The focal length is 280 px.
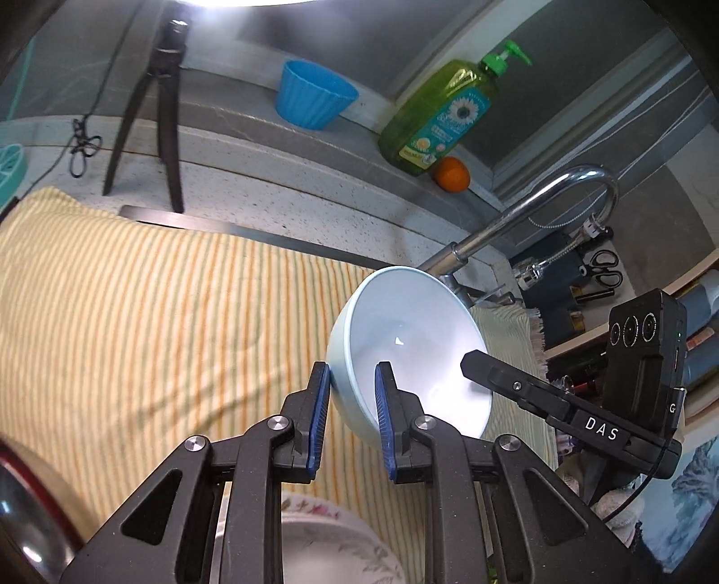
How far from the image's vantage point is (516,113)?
0.42m

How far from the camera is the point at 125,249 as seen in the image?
17.4 centimetres

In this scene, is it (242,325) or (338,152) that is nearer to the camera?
(242,325)

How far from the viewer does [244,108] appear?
26.2cm

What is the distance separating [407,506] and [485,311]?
0.33 metres

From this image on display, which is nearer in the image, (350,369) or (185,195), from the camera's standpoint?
(350,369)

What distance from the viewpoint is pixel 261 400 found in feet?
0.63

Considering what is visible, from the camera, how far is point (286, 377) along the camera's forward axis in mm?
212

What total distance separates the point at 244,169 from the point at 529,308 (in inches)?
25.22

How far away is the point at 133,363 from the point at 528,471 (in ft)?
0.74

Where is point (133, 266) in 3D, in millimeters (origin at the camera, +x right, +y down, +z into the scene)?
(-184, -27, 174)

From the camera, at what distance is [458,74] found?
0.833 feet

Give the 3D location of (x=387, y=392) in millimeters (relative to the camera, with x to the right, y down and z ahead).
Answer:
(12, 34, 96)

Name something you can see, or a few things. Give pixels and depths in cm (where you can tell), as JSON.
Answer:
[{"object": "blue cup", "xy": [315, 95], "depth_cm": 25.3}, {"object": "chrome tap", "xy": [539, 202], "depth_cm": 24.2}, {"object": "metal bowl", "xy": [27, 508]}, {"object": "yellow striped towel", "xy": [157, 315], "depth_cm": 17.3}, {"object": "floral-patterned plate", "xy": [333, 539]}, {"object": "pale blue bowl", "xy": [418, 342], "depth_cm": 17.1}]

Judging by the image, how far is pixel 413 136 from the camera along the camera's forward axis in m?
0.34

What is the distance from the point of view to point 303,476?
65 mm

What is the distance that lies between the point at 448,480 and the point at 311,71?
0.43m

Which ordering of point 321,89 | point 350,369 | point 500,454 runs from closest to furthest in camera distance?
point 500,454 → point 350,369 → point 321,89
